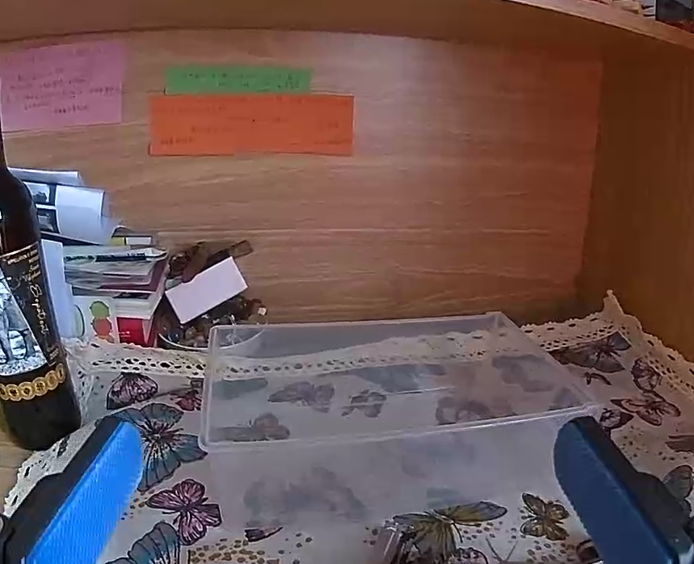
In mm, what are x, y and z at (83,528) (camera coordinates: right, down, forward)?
(-50, 46, 76)

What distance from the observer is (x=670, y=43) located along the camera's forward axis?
310mm

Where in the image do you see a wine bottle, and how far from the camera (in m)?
[6, 275], 0.285 m

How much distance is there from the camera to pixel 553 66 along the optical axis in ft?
1.682

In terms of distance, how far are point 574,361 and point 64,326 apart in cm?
50.6

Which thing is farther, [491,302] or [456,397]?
[491,302]

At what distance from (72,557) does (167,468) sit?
276 millimetres

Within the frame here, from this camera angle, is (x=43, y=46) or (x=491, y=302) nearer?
(x=43, y=46)

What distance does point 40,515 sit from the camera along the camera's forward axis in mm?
68

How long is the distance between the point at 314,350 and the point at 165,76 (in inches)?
11.95

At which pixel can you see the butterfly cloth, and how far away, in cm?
(268, 518), 27.8 cm

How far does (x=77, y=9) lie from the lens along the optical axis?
29.6 centimetres

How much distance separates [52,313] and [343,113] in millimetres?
336

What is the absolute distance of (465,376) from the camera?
473mm

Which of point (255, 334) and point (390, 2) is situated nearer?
point (390, 2)

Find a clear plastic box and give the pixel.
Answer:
(389, 384)

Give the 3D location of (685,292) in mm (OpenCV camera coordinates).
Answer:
(349, 12, 428)

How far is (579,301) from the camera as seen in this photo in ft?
2.005

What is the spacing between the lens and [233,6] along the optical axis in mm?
334

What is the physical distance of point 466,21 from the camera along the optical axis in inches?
14.44
